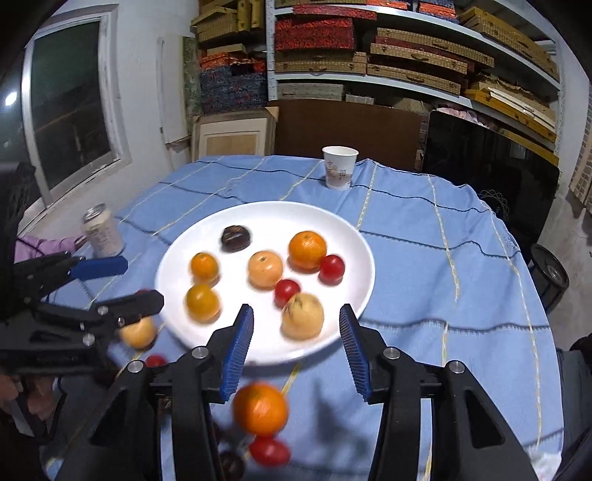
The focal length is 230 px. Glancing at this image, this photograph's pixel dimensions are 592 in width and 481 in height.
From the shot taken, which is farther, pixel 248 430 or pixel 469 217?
pixel 469 217

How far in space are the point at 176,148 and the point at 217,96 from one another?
473 mm

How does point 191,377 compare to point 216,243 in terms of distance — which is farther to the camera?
point 216,243

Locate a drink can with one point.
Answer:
(101, 231)

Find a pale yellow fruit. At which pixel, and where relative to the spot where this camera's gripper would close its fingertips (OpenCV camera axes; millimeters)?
[303, 315], offset (4, 18, 63)

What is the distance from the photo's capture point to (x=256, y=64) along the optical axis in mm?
1174

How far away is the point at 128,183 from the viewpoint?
42.32 inches

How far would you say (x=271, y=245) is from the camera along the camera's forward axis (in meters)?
0.316

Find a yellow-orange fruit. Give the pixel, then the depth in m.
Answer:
(202, 302), 0.207 m

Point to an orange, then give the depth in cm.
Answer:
[260, 409], 13.4 cm

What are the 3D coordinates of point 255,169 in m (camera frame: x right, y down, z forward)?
(-0.110, -0.215, 0.556)

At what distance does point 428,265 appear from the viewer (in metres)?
0.288

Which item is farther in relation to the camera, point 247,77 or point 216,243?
point 247,77

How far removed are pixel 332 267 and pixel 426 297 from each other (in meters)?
0.123

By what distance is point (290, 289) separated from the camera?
225mm

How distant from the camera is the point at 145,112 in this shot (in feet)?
3.218

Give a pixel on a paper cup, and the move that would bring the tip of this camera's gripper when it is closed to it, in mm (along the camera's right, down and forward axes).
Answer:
(340, 167), offset (85, -207, 300)

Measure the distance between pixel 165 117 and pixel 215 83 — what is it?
0.432 m

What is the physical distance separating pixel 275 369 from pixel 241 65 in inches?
70.87

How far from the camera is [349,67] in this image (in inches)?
35.26

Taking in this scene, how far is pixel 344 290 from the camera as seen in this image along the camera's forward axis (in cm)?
24.8

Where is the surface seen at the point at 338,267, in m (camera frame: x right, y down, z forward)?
(0.045, 0.016, 0.247)

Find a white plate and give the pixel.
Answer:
(355, 236)
